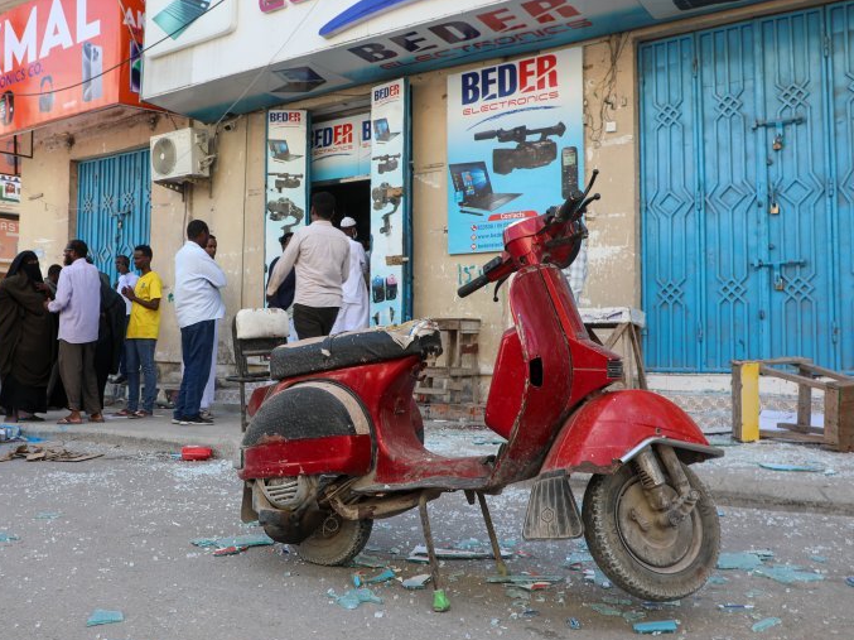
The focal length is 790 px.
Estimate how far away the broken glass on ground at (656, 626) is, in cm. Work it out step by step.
Edges: (632, 629), (678, 626)
Real span ≈ 14.7 cm
Span in the image = √((678 − 632)² + (629 − 626)²) = 46 px
Depth = focal length × real span ÷ span in the image = 790 × 14.7 ÷ 46 = 252.5 cm
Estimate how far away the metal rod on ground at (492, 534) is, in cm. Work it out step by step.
Edges: (478, 491), (504, 577)
Real span ≈ 35.8 cm
Span in the image = √((504 − 478)² + (577 − 491)²) = 90 px
Depth = focal length × real span ÷ span in the image = 790 × 35.8 ÷ 90 = 314.2 cm
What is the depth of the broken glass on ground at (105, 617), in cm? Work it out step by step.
Edges: (87, 620), (123, 615)
Real span ≈ 12.6 cm
Span in the image = √((123 − 87)² + (620 − 615)²) = 36 px
Depth = focal length × real span ÷ span in the image = 790 × 12.6 ÷ 36 = 276.5 cm
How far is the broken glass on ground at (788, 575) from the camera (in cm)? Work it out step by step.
Edges: (754, 572), (822, 577)
Real span ≈ 27.0 cm
Span in the image = √((822 − 754)² + (577 − 572)²) = 68 px
Depth = focal length × real span ÷ span in the image = 790 × 27.0 ÷ 68 = 313.7 cm
